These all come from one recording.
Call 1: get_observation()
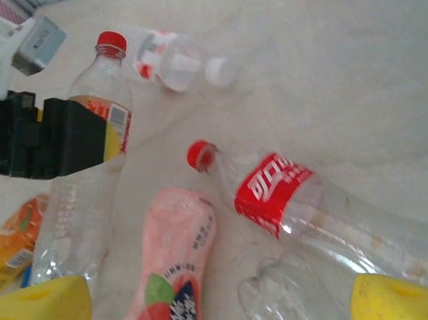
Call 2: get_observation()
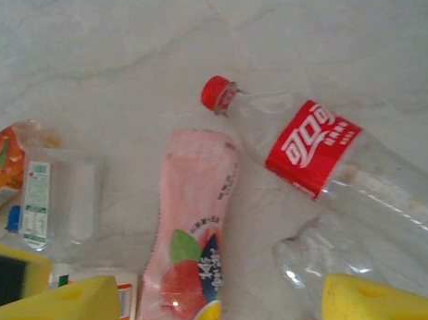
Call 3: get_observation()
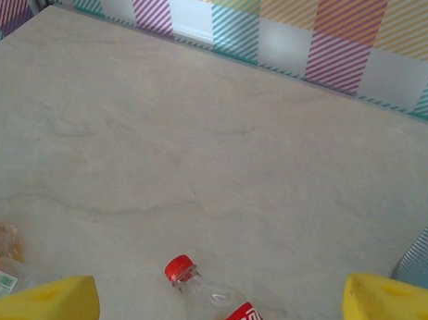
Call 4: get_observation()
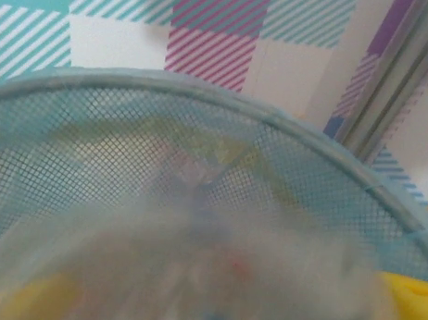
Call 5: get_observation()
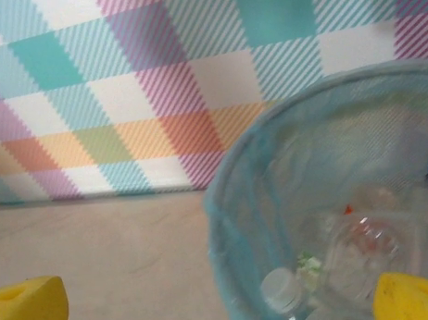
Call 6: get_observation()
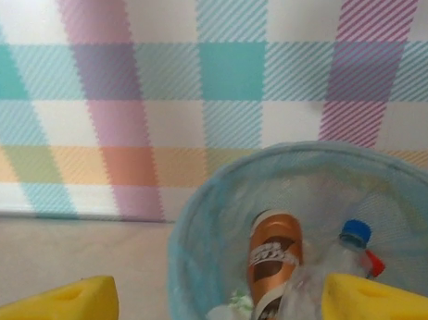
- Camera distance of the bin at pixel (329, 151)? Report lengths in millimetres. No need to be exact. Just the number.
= 387
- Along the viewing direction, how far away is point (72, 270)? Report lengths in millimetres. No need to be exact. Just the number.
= 611
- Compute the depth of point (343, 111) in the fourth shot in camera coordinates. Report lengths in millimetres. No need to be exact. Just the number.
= 452
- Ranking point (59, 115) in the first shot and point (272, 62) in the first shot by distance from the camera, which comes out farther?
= point (272, 62) in the first shot
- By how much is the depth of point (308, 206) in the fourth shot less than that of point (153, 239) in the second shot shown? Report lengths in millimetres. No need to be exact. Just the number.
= 137
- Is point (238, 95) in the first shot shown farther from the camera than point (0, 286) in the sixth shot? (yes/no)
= no
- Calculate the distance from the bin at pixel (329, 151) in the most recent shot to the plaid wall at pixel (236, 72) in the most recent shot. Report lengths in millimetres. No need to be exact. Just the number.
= 180
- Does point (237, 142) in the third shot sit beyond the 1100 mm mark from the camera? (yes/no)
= no
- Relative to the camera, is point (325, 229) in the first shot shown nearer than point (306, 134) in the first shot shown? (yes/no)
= yes
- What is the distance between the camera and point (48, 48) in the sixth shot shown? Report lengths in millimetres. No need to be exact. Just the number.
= 492
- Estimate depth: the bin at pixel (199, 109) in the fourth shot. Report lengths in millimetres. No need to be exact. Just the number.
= 209
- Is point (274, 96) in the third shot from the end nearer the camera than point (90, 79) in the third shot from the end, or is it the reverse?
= point (90, 79) in the third shot from the end
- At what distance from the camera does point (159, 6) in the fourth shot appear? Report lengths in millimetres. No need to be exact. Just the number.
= 318
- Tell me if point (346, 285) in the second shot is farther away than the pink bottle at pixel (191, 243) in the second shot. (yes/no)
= no
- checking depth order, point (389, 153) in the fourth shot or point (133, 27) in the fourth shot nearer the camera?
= point (133, 27) in the fourth shot
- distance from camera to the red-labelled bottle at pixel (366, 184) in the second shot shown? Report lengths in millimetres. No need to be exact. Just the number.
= 254
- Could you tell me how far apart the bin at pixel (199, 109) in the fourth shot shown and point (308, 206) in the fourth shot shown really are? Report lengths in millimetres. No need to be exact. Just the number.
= 84
